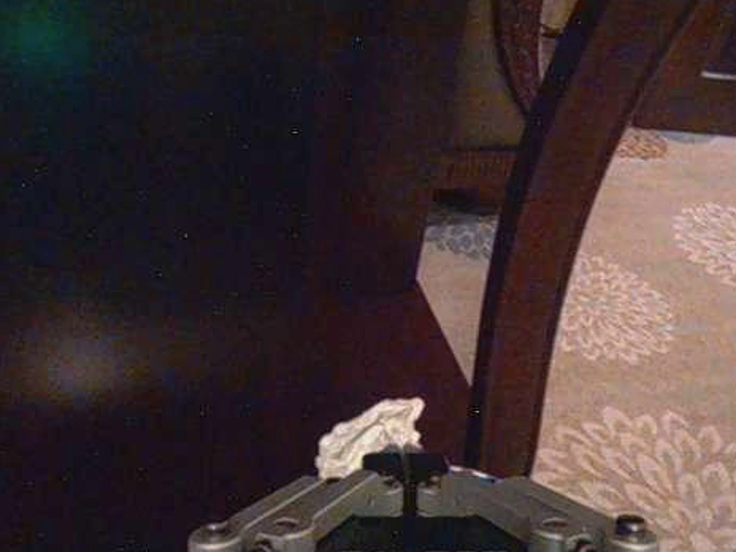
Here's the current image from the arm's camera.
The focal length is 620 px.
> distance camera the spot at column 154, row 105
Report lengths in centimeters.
69.9cm.
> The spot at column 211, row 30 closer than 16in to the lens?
No.
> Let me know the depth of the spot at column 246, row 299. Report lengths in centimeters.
86.0cm.
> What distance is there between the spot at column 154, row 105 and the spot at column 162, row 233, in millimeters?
157mm.
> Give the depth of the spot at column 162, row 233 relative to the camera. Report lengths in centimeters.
77.4cm.
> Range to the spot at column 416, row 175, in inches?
34.1in.
